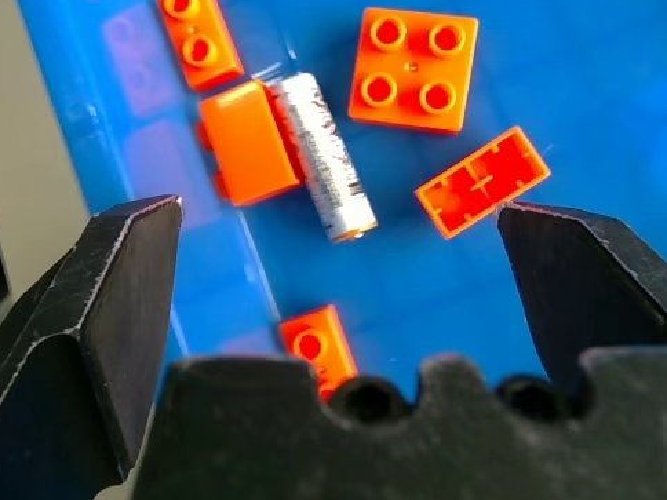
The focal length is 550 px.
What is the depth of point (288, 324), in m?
0.15
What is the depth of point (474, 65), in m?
0.15
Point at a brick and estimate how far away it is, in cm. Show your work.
Location: (248, 142)
Edge pixels: (225, 92), (269, 197)
Size in the image = √((269 − 225)² + (197 − 92)²) = 114 px
True size ≈ 3.2 cm
Depth = focal length × true size / size in the image = 550 × 3.2 / 114 = 15.4 cm
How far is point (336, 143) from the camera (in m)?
0.15
